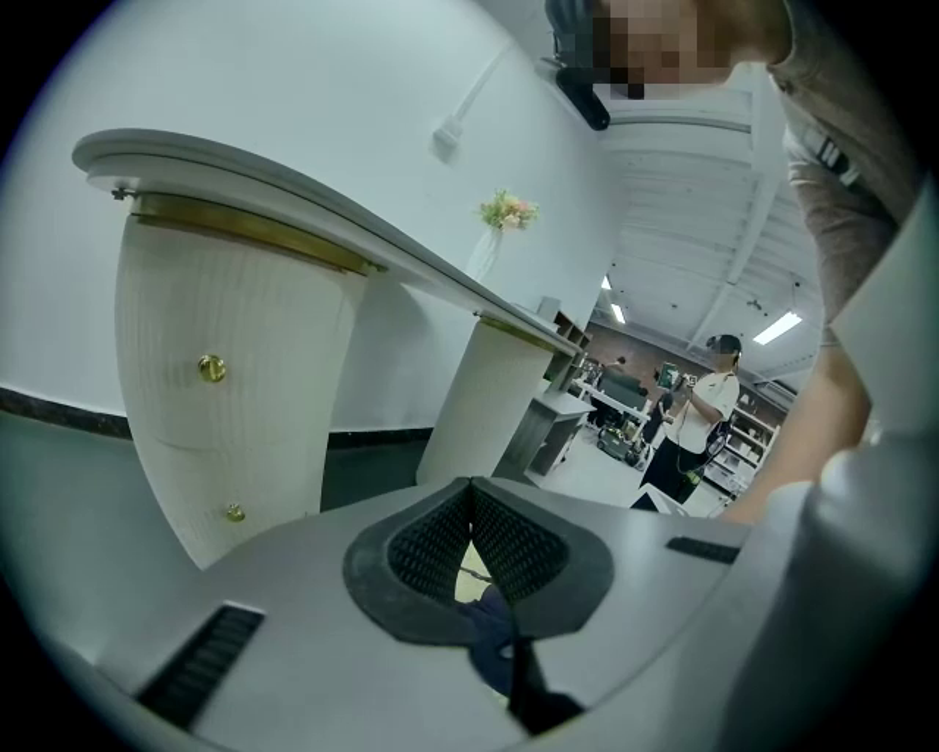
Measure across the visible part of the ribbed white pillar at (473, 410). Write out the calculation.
True size: about 25.4 cm
Edges: (446, 399), (515, 428)
Apparent size = sqrt((515 - 446)^2 + (428 - 399)^2) = 75 px
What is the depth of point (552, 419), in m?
1.246
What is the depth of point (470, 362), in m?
0.694
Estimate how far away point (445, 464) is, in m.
0.759
